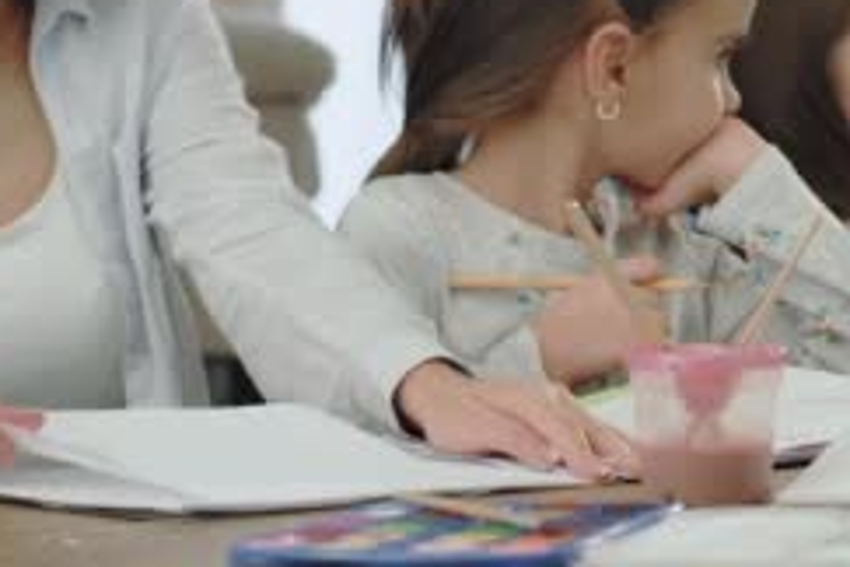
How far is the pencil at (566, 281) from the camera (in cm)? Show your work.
Edges: (449, 283), (698, 283)
Physical size parallel to the image plane: about 14.8 cm
Size in the image = 698 - 449 = 249 px
Focal length: about 2490 px
Distance = focal length * physical size / size in the image = 2490 * 14.8 / 249 = 148.0 cm
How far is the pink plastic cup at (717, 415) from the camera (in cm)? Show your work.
Edges: (706, 344), (706, 506)
Physical size parallel to the image plane: about 6.5 cm
Size in the image = 506 - 344 = 162 px
Distance = focal length * physical size / size in the image = 2490 * 6.5 / 162 = 99.9 cm
